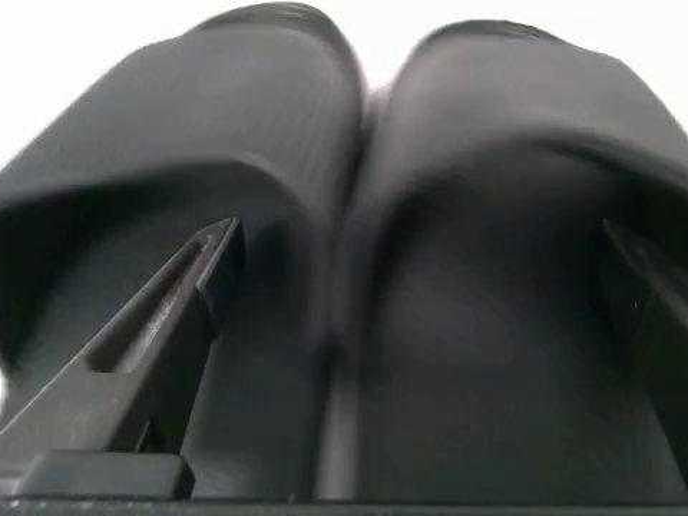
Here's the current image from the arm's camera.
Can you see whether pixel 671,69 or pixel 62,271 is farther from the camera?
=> pixel 671,69
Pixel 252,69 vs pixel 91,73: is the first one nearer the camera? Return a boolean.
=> true
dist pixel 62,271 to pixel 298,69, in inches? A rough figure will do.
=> approximately 3 inches
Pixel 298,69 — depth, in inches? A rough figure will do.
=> approximately 5 inches
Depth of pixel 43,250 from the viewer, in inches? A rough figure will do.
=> approximately 5 inches
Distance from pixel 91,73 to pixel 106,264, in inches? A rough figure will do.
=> approximately 5 inches
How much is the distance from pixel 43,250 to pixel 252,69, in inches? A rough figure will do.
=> approximately 3 inches
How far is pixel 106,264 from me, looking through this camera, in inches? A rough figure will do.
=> approximately 5 inches
